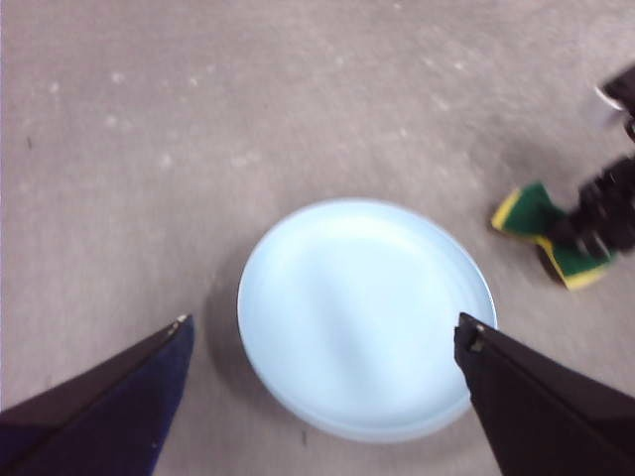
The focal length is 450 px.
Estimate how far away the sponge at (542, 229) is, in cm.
39.8
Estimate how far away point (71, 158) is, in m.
0.44
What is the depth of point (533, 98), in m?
0.57
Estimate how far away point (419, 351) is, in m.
0.35
